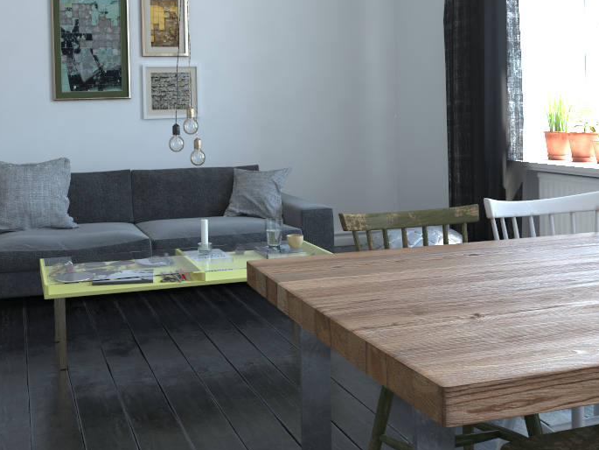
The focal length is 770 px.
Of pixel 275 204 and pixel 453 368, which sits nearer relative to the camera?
pixel 453 368

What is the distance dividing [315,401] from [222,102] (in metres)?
4.05

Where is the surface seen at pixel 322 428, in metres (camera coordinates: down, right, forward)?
(0.52, 0.06, 2.10)

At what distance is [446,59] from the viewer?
533 cm

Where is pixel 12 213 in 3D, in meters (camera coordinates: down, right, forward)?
(-0.07, -1.79, 4.73)

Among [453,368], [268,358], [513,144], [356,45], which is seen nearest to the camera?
[453,368]

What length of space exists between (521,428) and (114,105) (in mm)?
3784

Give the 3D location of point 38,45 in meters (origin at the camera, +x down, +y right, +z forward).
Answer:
(-1.28, -1.87, 5.30)

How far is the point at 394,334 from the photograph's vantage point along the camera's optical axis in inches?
57.8

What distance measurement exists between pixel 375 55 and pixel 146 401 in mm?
3963

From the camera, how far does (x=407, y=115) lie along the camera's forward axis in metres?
6.19

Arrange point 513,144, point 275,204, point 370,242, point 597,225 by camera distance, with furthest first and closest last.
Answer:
point 275,204 > point 513,144 > point 597,225 > point 370,242

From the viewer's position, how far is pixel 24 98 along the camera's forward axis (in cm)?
532

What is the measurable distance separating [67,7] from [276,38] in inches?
63.5

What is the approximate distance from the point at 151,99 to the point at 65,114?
2.11 feet

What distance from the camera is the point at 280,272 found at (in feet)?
6.54

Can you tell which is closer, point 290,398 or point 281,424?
point 281,424

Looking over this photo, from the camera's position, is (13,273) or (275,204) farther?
(275,204)

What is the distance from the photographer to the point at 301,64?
6020 mm

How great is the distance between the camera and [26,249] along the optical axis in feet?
14.4

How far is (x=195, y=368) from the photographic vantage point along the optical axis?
3466 mm

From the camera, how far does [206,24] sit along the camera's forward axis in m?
5.71

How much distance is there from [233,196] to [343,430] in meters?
2.82
